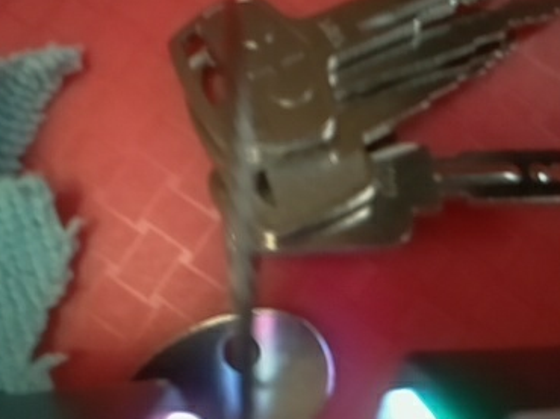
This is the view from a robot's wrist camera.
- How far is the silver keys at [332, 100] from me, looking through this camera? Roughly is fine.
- 73 mm
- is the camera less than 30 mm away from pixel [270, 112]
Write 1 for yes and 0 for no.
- 0
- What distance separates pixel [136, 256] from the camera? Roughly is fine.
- 78 mm
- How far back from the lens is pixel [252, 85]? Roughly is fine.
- 73 mm
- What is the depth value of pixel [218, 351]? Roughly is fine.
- 76 mm
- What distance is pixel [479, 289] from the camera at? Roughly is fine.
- 76 mm
